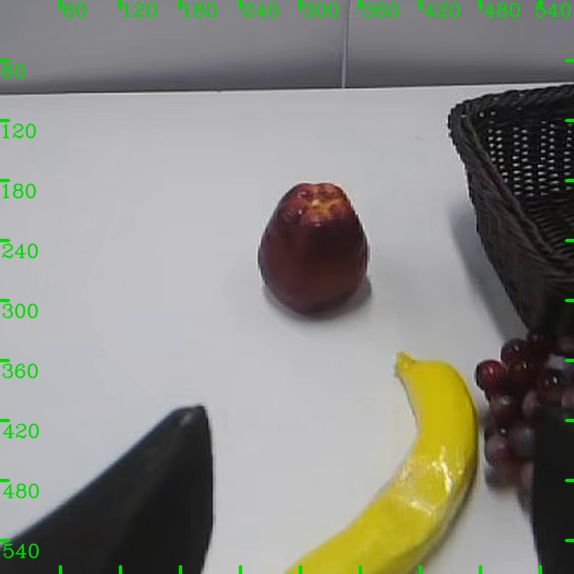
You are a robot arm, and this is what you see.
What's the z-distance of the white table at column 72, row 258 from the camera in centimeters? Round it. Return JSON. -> {"answer_cm": 53}
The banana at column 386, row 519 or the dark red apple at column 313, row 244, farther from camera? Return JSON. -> {"answer": "dark red apple"}
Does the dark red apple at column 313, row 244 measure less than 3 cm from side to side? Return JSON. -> {"answer": false}
